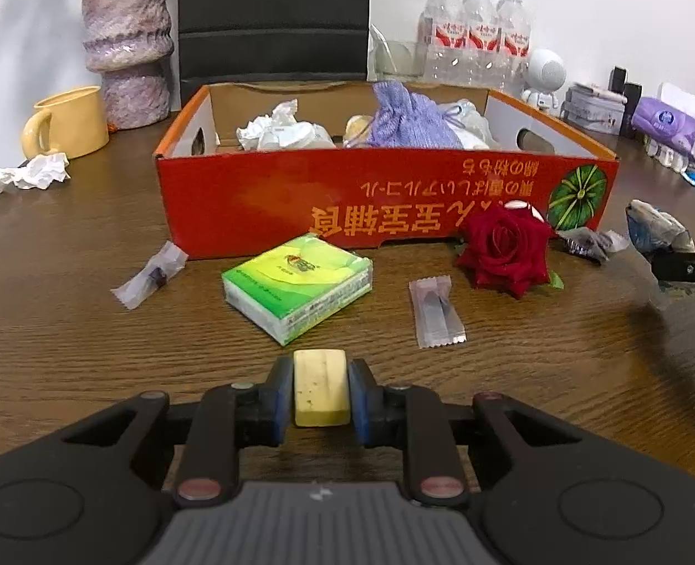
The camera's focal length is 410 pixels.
| range to the pale yellow eraser-like block located at (320, 386) (inches) | 5.5 |
| nearest pick (the purple knit pouch located at (404, 118), the yellow mug located at (66, 121)) | purple knit pouch |
| true distance the purple knit pouch located at (404, 118) to the red rose located at (505, 245) (inches) | 5.7 |
| the spot at pixel (197, 397) camera depth (inches) | 6.7 |
| depth at the flower vase located at (127, 44) (inches) | 16.5 |
| larger camera distance the spot at pixel (553, 214) or the red rose located at (505, 245) | spot at pixel (553, 214) |
